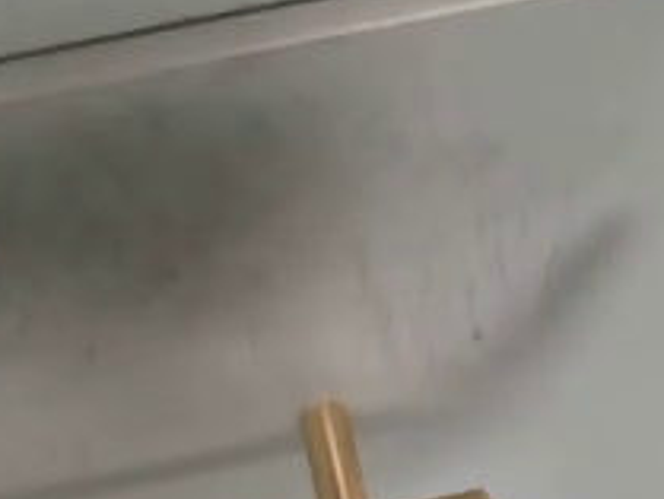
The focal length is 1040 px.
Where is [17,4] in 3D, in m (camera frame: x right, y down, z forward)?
(-0.040, -0.031, 0.130)

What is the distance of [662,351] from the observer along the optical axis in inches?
11.04

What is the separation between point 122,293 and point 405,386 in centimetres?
9.1

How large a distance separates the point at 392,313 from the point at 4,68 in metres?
0.111

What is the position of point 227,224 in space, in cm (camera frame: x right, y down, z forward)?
(-1.9, -0.5, 18.2)

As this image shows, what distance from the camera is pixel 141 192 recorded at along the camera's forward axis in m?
0.169

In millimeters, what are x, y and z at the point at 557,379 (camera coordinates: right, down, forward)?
(60, 35, 280)

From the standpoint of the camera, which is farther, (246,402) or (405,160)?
(246,402)

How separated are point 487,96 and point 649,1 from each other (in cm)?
2.9

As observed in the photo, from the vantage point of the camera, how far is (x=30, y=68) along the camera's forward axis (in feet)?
0.461

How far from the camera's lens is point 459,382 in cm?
26.5

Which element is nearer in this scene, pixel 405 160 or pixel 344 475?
pixel 405 160

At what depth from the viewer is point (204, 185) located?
17.2 centimetres

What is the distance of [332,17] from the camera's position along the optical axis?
0.149 meters

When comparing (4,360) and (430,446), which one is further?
(430,446)

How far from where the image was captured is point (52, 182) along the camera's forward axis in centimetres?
16.0

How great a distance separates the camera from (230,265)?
194 mm

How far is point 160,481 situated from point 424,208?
116 mm

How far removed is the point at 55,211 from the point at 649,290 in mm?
147

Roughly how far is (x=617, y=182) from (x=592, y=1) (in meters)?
0.055

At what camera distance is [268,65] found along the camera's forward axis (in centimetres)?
15.3
